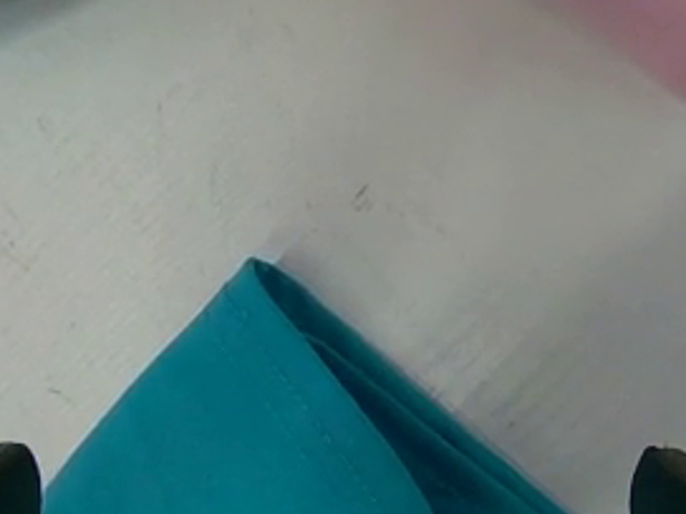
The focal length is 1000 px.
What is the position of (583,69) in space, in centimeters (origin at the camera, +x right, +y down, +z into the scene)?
(5.8, -4.5, 24.3)

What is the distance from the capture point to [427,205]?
0.248 metres

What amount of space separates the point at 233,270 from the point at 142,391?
4.0cm

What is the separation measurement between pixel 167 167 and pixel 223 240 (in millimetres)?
27

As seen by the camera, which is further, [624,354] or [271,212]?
[271,212]

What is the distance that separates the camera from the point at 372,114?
0.842 feet

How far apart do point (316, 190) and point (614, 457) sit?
0.324ft

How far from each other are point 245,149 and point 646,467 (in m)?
0.155

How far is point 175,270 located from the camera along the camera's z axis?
26.5cm

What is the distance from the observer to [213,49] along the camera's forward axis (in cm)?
27.3

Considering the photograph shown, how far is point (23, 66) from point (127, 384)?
0.099 m

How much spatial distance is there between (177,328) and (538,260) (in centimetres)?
9.5

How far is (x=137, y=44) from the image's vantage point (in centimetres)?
28.0

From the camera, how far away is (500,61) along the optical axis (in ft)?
0.818

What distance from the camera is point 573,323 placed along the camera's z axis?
0.233 metres

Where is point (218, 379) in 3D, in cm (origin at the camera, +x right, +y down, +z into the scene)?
(-3.2, 3.1, 25.1)

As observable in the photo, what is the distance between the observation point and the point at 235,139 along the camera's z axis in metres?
0.266

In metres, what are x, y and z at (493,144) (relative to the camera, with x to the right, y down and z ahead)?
(0.037, -0.027, 0.246)

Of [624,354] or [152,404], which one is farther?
[152,404]

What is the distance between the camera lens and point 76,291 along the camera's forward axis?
0.272 meters
